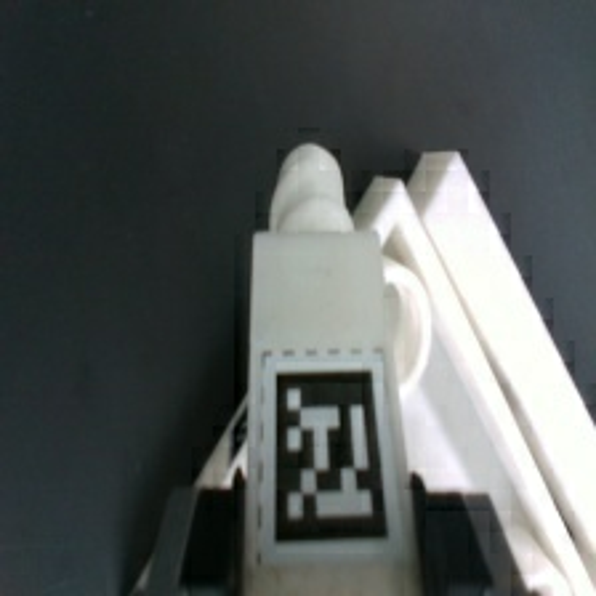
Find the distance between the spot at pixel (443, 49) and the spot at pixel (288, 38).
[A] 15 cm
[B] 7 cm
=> [B]
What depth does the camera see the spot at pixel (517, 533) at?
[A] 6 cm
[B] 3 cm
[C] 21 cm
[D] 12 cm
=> [C]
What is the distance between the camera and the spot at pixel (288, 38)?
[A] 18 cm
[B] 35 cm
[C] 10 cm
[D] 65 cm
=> [A]
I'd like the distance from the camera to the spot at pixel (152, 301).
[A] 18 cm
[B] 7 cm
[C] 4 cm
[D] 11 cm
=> [A]
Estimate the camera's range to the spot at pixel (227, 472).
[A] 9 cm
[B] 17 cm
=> [B]
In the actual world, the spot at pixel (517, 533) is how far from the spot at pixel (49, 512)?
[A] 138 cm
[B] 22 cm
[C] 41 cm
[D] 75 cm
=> [B]
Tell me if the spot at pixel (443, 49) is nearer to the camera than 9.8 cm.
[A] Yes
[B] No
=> [B]
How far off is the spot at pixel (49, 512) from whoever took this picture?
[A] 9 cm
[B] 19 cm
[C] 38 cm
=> [B]
